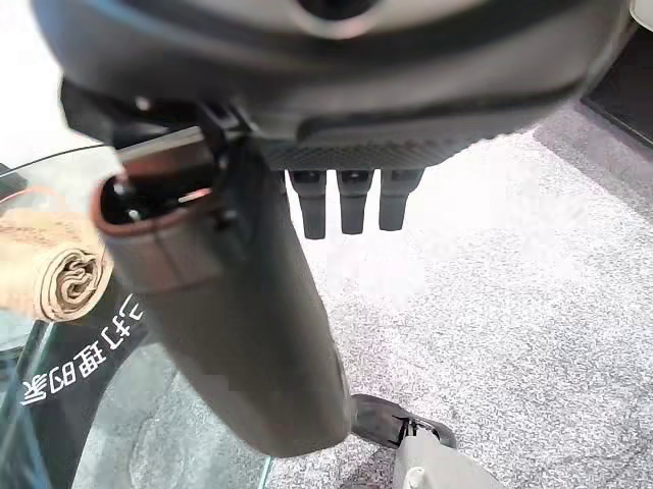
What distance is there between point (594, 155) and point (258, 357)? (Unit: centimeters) Roughly 88.9 centimeters
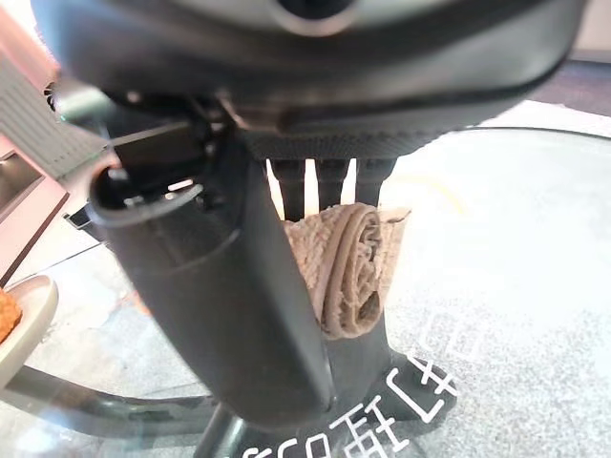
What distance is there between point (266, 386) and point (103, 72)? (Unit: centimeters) Roughly 8.4 centimeters
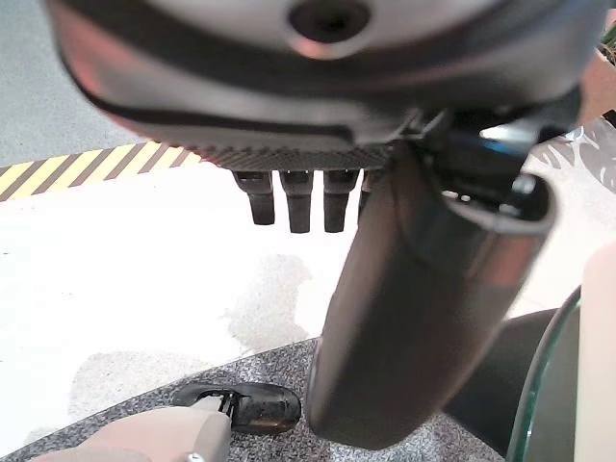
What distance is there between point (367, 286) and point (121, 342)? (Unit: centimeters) Roughly 59.6 centimeters
